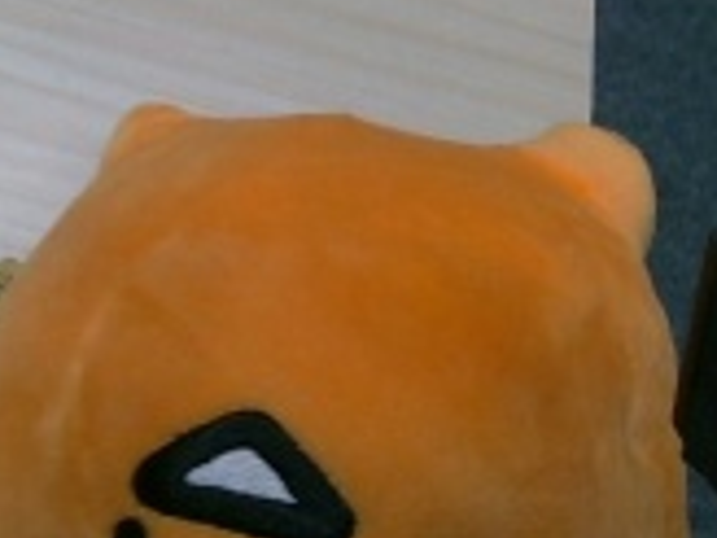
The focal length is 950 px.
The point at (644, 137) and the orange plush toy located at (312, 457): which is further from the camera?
the point at (644, 137)
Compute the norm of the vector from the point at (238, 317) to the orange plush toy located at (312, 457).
2.1 cm
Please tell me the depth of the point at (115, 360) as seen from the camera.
12.8 cm
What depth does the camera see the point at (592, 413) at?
13.4 cm
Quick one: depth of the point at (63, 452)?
12.5 cm
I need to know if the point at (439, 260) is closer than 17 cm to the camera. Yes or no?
yes
